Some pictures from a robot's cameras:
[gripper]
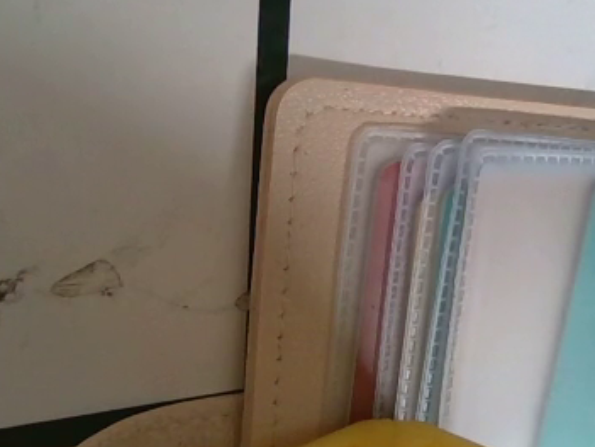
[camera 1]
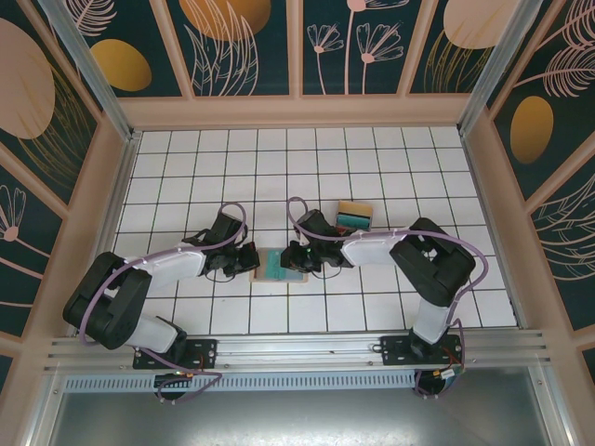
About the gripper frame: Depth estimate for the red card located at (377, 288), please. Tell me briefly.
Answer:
Maybe 8.7 centimetres.
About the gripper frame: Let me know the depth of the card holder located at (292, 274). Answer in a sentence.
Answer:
That's 8.5 centimetres.
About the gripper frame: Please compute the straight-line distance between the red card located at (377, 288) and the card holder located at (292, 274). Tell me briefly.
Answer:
Straight line: 1.1 centimetres.
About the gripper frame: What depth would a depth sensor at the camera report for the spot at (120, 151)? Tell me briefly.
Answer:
7.7 centimetres, roughly.
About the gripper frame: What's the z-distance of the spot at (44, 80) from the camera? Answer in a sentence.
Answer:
I'd estimate 7.2 centimetres.
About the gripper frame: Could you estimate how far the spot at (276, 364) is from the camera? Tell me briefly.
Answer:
Looks like 8.6 centimetres.
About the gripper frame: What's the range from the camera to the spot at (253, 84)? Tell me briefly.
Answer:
8.1 centimetres or so.
